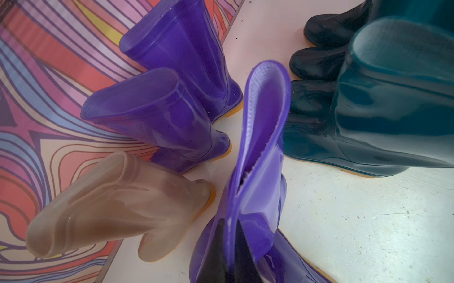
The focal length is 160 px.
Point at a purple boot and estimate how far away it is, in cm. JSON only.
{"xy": [172, 39], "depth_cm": 24.7}
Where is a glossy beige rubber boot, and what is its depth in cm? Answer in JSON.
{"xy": [130, 198], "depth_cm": 21.2}
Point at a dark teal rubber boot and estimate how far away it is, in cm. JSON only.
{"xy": [385, 131], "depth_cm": 16.3}
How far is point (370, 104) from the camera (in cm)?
14.7
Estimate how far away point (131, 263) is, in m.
0.432
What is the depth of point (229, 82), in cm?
36.2
